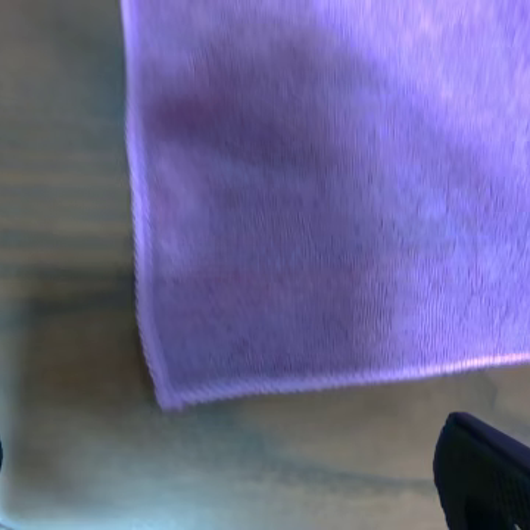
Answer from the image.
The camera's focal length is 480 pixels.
Where's the lilac cloth at x=407, y=159 relative to the claw, left or right? Reply in plain English.
Confirmed: right.
Please estimate how far the lilac cloth at x=407, y=159 lies ahead of the gripper tips along its pointing axis. Reply in plain English.
3.7 in from the fingertips.
In the gripper's camera frame: up or down to point at the lilac cloth at x=407, y=159? Reply in plain English.
Up, in the camera frame.
